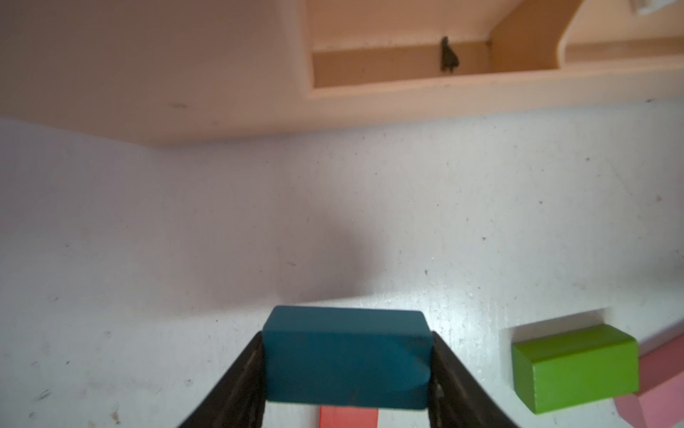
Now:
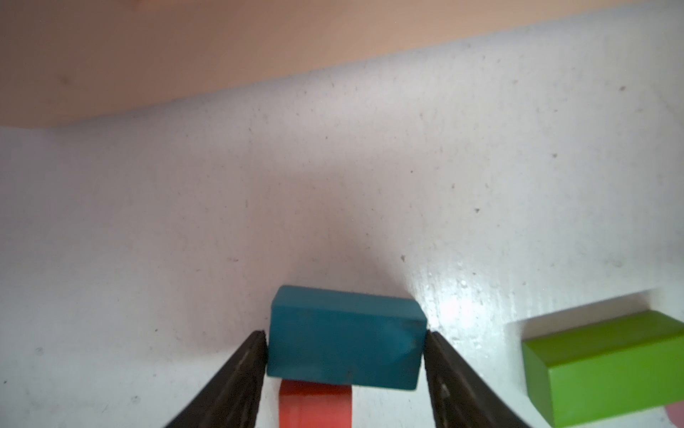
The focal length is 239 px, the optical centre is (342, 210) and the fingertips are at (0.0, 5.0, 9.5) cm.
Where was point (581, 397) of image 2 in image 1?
[556, 388]
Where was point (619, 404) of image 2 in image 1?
[582, 395]
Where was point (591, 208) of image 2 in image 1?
[565, 243]
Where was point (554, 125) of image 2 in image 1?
[541, 180]
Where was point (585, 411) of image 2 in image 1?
[557, 399]
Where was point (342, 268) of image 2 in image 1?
[378, 277]
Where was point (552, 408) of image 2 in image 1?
[534, 397]
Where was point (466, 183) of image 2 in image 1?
[477, 218]
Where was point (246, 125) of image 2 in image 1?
[315, 158]
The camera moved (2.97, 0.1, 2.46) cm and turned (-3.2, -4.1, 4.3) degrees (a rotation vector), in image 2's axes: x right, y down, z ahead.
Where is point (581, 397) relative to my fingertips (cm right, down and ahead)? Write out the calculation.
Match in image 1: (556, 388)
Lens distortion: small
Corrected for the turn = (556, 388) rotated by (3.2, 4.1, -4.3) degrees = (593, 362)
Disparity in y = 362 − 397 = -35 px
Pixels from centre = 362 − 210 = 152 px
Depth = (focal length × move down − pixels from centre × move ahead) ÷ disparity = (239 × 0.1 − 152 × 2.46) ÷ (-35) = (23.9 − 373.92) ÷ (-35) = -350.02 ÷ (-35) = 10.0 cm
Right of the camera ≈ 10.0 cm
Down from the camera ≈ 7.4 cm
From the fingertips = (right, down, depth) − fingertips = (10.0, 7.4, 10.0) − (0.0, 5.0, 9.5) = (10.0, 2.4, 0.5) cm
Would closing now pinch that exact spot? no
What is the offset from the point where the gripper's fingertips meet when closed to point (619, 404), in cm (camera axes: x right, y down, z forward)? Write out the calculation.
Match in image 1: (582, 395)
Lens distortion: small, but non-square pixels can throw off triangulation
Depth by eye ≈ 9.4 cm
Right of the camera ≈ 11.0 cm
Down from the camera ≈ 7.2 cm
From the fingertips = (right, down, depth) − fingertips = (11.0, 7.2, 9.4) − (0.0, 5.0, 9.5) = (11.0, 2.2, -0.1) cm
Would closing now pinch that exact spot? no
